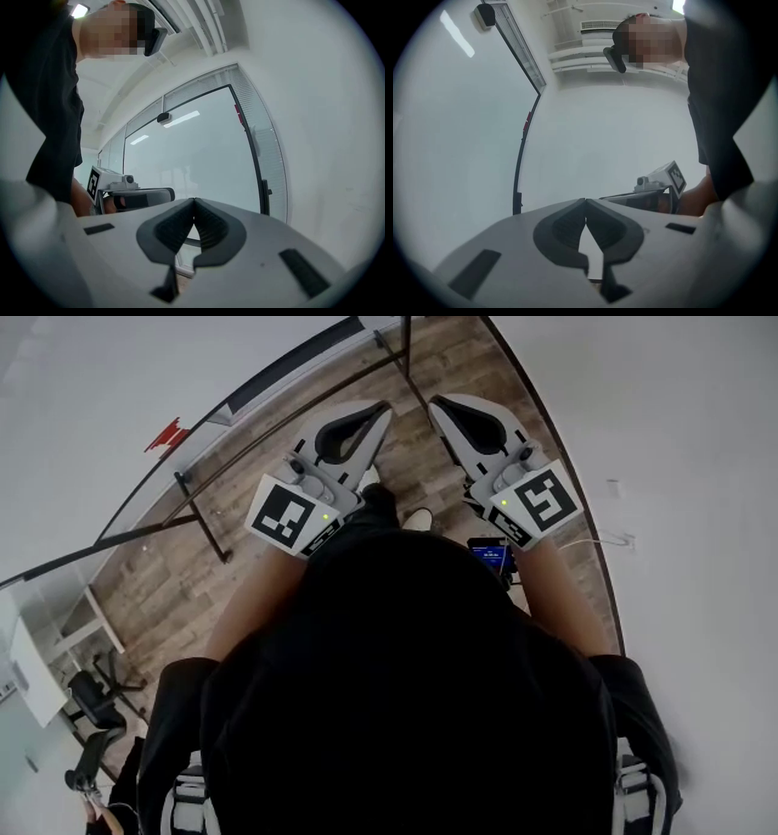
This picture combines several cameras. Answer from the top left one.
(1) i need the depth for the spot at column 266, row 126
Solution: 0.612 metres
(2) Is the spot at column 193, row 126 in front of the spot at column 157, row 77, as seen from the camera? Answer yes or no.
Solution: yes
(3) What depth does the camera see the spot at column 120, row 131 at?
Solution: 1.839 metres
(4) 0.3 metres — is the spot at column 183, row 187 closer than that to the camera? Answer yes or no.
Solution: no
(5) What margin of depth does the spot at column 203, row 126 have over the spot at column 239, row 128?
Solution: 0.092 metres
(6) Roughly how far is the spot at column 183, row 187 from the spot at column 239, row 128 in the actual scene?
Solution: 0.445 metres
